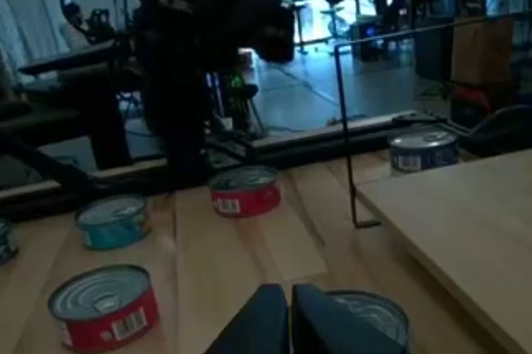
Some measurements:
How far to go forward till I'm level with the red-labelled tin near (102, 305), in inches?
10.7 inches or so.
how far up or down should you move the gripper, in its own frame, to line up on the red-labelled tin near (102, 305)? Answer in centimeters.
You'd move 15.7 centimeters down.
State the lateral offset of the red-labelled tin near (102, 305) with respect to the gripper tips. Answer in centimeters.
11.6 centimeters left, roughly.
